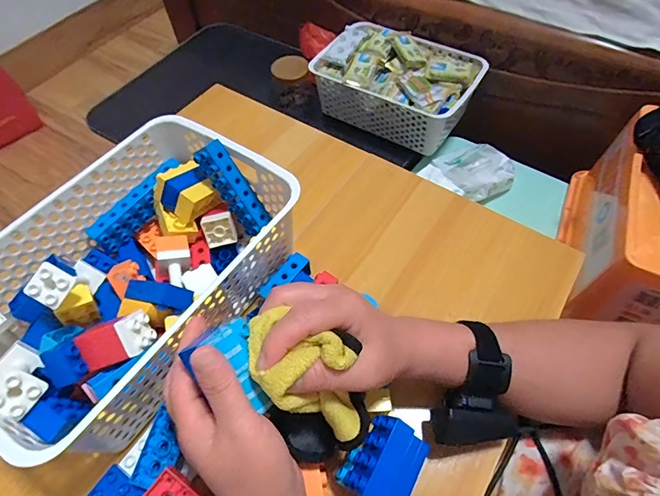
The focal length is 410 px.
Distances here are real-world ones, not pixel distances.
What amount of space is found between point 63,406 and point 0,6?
243.6cm

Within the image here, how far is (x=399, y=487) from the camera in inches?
13.03

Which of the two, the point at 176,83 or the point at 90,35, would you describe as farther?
the point at 90,35

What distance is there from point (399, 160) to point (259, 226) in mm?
538

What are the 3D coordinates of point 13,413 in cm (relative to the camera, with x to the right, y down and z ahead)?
(-23.8, 12.4, 30.8)

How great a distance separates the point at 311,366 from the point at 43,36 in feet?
6.400

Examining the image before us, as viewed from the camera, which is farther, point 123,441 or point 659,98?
point 659,98

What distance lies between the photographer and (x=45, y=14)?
2.003 m

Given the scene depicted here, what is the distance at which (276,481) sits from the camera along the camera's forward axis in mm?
254

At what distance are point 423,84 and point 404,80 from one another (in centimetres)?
4.0

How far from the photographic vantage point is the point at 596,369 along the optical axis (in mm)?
352

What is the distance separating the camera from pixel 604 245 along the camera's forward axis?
576 millimetres

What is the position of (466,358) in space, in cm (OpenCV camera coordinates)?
(11.3, 9.1, 33.9)

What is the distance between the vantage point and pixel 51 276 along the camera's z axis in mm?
356

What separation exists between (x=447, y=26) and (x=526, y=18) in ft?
0.487

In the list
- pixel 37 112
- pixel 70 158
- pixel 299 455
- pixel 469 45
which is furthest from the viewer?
pixel 37 112

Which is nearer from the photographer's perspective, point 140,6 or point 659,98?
point 659,98

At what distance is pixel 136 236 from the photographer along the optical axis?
0.478m

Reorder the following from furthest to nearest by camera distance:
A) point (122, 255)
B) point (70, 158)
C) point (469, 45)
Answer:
1. point (70, 158)
2. point (469, 45)
3. point (122, 255)

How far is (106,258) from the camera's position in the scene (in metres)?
0.443

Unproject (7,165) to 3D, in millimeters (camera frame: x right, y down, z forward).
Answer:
(-1068, -273, 1358)

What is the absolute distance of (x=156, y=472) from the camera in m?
0.348

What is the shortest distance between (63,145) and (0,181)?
21.6 cm
